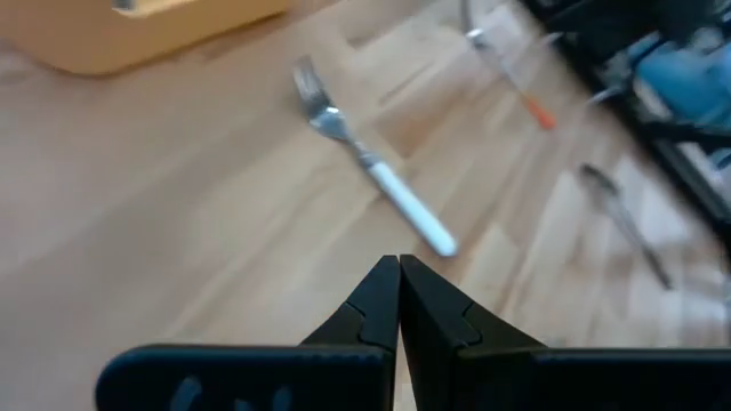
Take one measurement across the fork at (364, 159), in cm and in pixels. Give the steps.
Actual span ≈ 17.0 cm
Edges: (293, 70), (442, 256)
Span in pixels = sqrt((442 - 293)^2 + (256 - 70)^2) = 238 px
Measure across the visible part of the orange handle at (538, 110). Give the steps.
Actual span ≈ 4.8 cm
Edges: (527, 94), (552, 128)
Span in pixels = sqrt((552 - 527)^2 + (128 - 94)^2) = 42 px
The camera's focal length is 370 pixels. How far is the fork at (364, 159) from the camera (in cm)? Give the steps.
Distance from the camera = focal length * actual span / span in pixels = 370 * 17.0 / 238 = 26.4 cm
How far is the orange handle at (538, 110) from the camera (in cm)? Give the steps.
Distance from the camera = focal length * actual span / span in pixels = 370 * 4.8 / 42 = 42.3 cm
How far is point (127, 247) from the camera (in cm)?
17.3
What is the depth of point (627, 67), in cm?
52.0
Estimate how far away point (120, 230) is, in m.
0.174
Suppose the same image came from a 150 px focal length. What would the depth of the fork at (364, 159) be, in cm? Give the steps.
Distance from the camera = focal length * actual span / span in pixels = 150 * 17.0 / 238 = 10.7 cm
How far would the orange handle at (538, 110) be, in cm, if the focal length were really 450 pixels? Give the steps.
Distance from the camera = focal length * actual span / span in pixels = 450 * 4.8 / 42 = 51.4 cm
